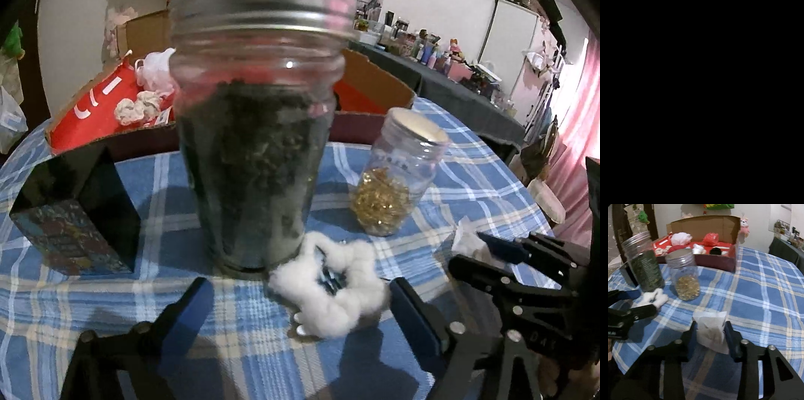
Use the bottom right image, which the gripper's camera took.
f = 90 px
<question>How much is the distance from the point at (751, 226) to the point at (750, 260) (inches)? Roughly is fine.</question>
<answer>40 in</answer>
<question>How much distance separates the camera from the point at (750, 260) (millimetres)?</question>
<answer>242 mm</answer>
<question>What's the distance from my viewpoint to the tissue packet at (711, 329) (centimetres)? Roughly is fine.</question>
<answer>10 cm</answer>
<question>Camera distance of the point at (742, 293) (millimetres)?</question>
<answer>158 mm</answer>
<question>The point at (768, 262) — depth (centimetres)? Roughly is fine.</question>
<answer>24 cm</answer>
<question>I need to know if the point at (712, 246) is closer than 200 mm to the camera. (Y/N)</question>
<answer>N</answer>
